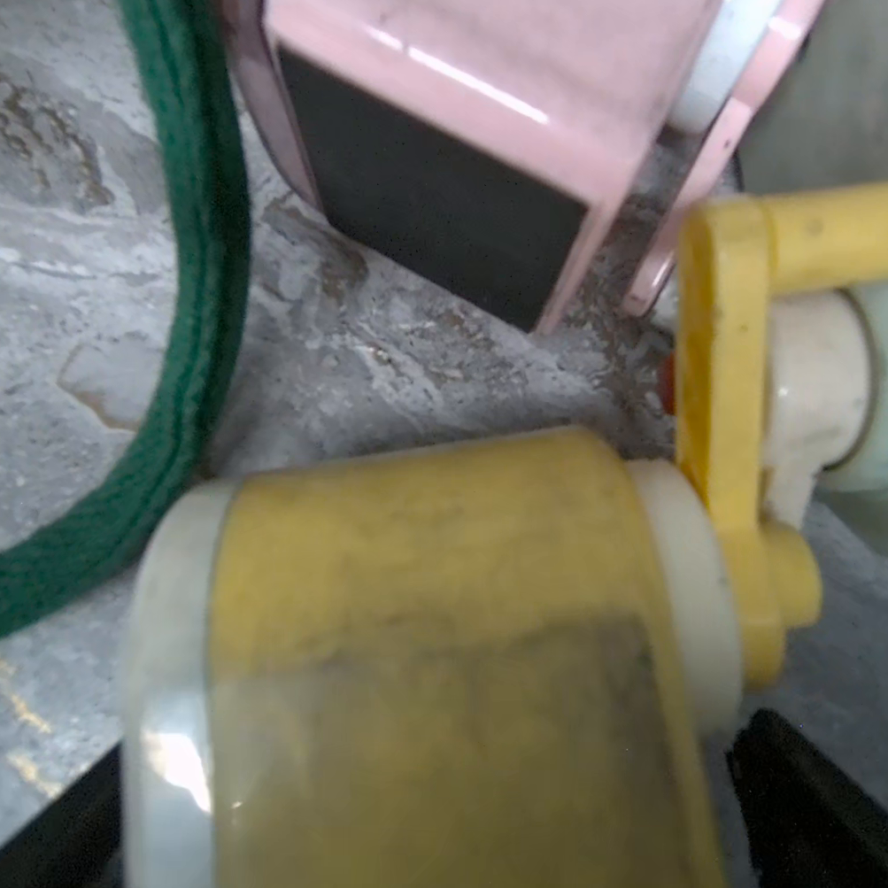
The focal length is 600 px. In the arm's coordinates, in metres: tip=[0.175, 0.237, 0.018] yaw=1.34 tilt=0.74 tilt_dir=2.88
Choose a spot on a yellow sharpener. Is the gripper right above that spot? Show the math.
Yellow sharpener: at (425, 590)
Going straight down, the gripper lands at: (477, 755)
Gap right in the image ≈ -0.008 m
Gap up in the image ≈ 0.024 m
Image right, in the arm's axes = (cos(yaw), sin(yaw)) = (cos(1.34), sin(1.34)) = (0.229, 0.973)
Image up, in the arm's axes = (-sin(yaw), cos(yaw)) = (-0.973, 0.229)
Move = gap right × image right + gap up × image up = -0.008 × (0.229, 0.973) + 0.024 × (-0.973, 0.229) = (-0.025, -0.002) m
New position = tip + move = (0.175, 0.237) + (-0.025, -0.002) = (0.150, 0.235) m
Distance to move = √((-0.025)² + (-0.002)²) = 0.025 m
Lined up (within 0.02 m)? 0.025 ≥ 0.02, so no
